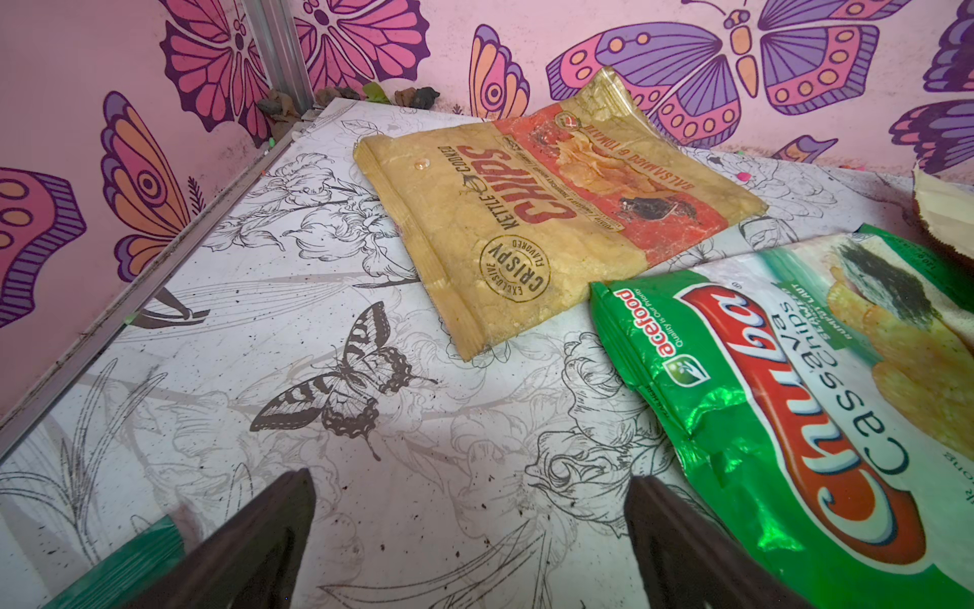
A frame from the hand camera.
Q1. How do I get my jaws over to the tan CHIPS bag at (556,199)? Need all three directions. (in mm)
A1. right: 65, up: 33, forward: 204

